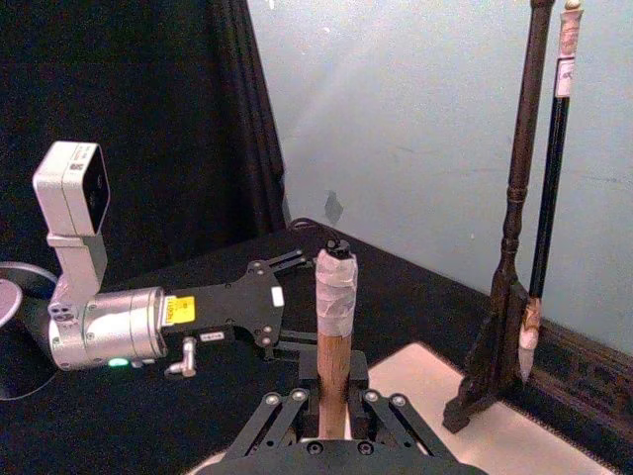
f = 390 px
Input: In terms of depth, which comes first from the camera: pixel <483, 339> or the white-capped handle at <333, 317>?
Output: the white-capped handle at <333, 317>
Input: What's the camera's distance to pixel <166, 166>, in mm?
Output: 818 millimetres
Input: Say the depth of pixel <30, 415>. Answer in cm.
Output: 41.1 centimetres
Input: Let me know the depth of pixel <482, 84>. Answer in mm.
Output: 441 millimetres
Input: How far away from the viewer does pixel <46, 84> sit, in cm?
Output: 67.9 centimetres
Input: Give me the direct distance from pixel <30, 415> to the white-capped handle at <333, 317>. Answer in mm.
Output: 450 millimetres
